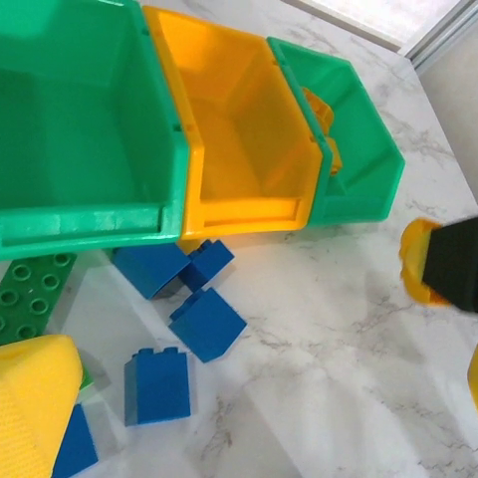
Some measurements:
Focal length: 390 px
1. Is the green plate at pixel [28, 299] positioned to the left or right of the gripper in this frame?
left
2. How far ahead of your fingertips is the green plate, counting only the way the gripper faces?
10.6 centimeters
